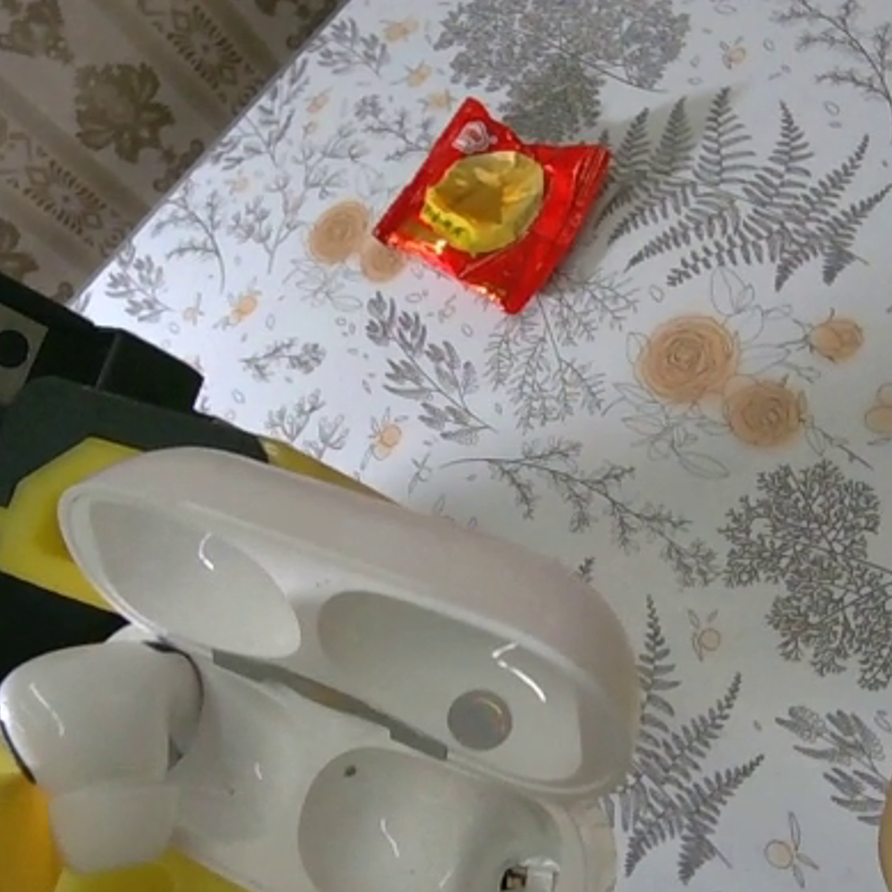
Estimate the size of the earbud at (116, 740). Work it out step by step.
Physical size ≈ 2.1 cm
Endpoints: (70, 648), (168, 841)
Apparent size = √((168 - 70)² + (841 - 648)²) = 216 px
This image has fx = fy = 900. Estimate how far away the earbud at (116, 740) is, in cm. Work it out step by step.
Depth = focal length · physical size / apparent size = 900 · 2.1 / 216 = 8.8 cm
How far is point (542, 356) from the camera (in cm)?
40.1
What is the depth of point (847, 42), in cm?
39.4
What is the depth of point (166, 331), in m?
0.524
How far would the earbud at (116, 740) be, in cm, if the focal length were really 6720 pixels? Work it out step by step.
Depth = focal length · physical size / apparent size = 6720 · 2.1 / 216 = 65.3 cm
